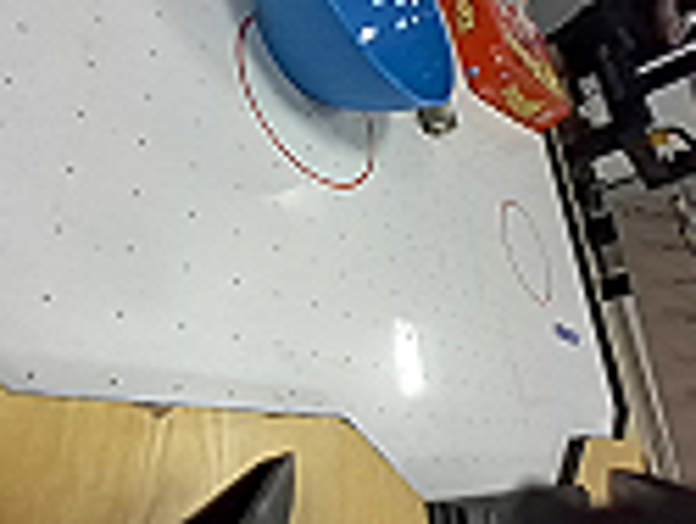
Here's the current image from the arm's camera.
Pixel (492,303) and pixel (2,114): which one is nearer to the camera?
Pixel (2,114) is in front.

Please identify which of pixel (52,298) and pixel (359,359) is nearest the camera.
Pretty sure it's pixel (52,298).

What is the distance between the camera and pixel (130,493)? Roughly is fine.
16 cm, roughly.

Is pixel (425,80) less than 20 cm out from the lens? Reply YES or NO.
NO

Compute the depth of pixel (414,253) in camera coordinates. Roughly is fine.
It's roughly 38 cm from the lens.

